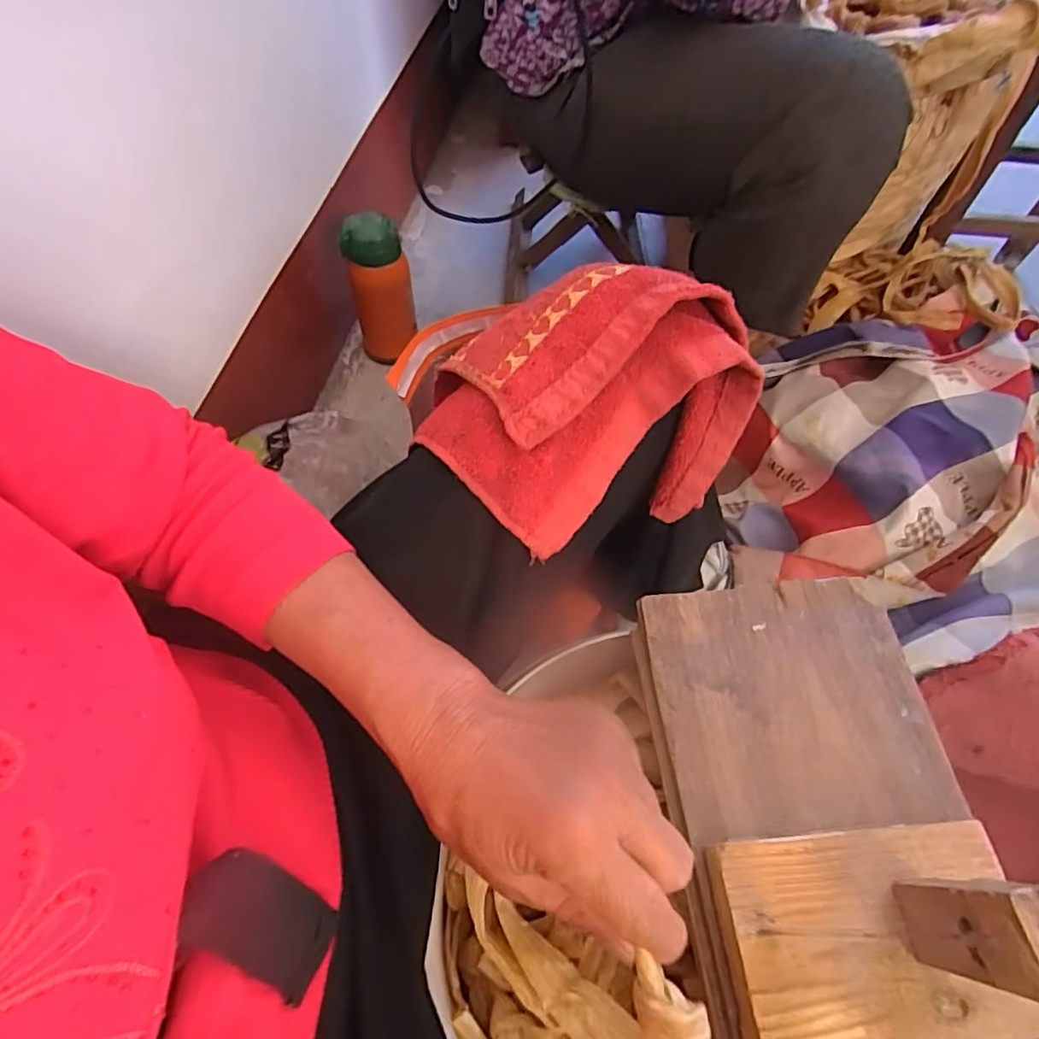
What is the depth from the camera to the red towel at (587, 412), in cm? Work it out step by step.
Opposite edges: (477, 498), (732, 300)
Actual size across the view ≈ 19.1 cm
Size in pixels = √((732 − 477)² + (498 − 300)²) = 323 px
Focal length ≈ 630 px
Depth = focal length × actual size / size in pixels = 630 × 19.1 / 323 = 37.3 cm
